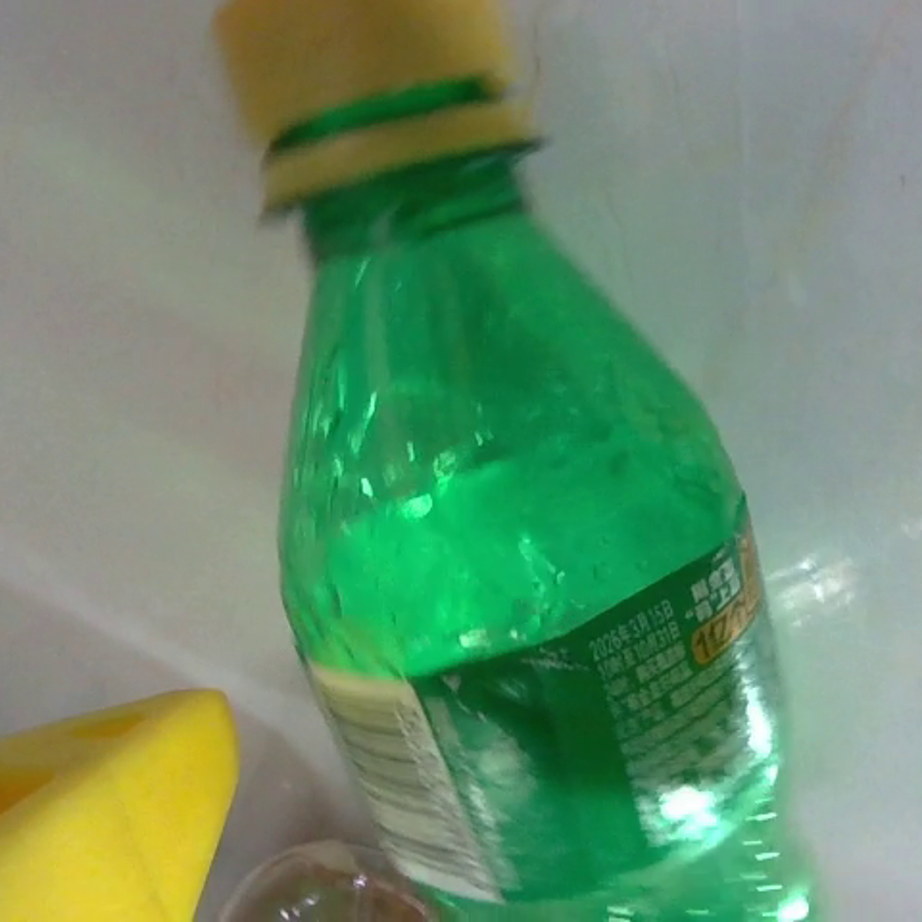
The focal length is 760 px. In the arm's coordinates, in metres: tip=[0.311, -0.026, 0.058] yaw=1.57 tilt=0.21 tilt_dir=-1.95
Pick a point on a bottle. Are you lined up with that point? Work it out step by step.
Bottle: at (525, 604)
Spot straight below the gripper: (585, 730)
Offset right in the picture ~ -0.004 m
Offset up in the picture ~ 0.028 m
Picture right, in the arm's axes = (cos(yaw), sin(yaw)) = (cos(1.57), sin(1.57)) = (0.001, 1.000)
Picture up, in the arm's axes = (-sin(yaw), cos(yaw)) = (-1.000, 0.001)
Move = offset right * picture right + offset up * picture up = -0.004 * (0.001, 1.000) + 0.028 * (-1.000, 0.001) = (-0.028, -0.004) m
New position = tip + move = (0.311, -0.026) + (-0.028, -0.004) = (0.283, -0.030) m
Length of the move = sqrt((-0.028)**2 + (-0.004)**2) = 0.028 m
Lined up (within 0.02 m)? 0.028 >= 0.02, so no
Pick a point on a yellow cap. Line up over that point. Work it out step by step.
Yellow cap: at (435, 37)
Spot straight below the gripper: (585, 730)
Offset right in the picture ~ -0.029 m
Offset up in the picture ~ 0.082 m
Picture right, in the arm's axes = (cos(yaw), sin(yaw)) = (cos(1.57), sin(1.57)) = (0.001, 1.000)
Picture up, in the arm's axes = (-sin(yaw), cos(yaw)) = (-1.000, 0.001)
Move = offset right * picture right + offset up * picture up = -0.029 * (0.001, 1.000) + 0.082 * (-1.000, 0.001) = (-0.082, -0.029) m
New position = tip + move = (0.311, -0.026) + (-0.082, -0.029) = (0.229, -0.055) m
Length of the move = sqrt((-0.082)**2 + (-0.029)**2) = 0.087 m
Lined up before moving (within 0.02 m)? 0.087 >= 0.02, so no
